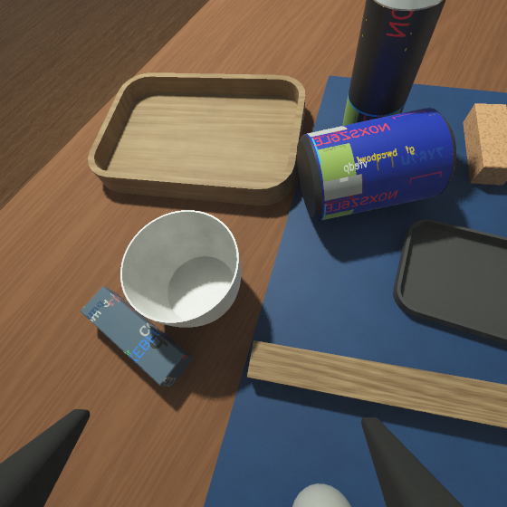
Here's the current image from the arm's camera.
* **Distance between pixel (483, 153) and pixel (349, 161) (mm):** 141
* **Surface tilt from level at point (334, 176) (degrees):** 39
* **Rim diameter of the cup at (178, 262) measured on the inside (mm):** 84
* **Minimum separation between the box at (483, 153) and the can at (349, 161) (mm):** 45
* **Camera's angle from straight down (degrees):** 25
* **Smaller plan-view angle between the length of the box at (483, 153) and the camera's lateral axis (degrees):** 80
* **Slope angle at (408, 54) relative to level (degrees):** 90
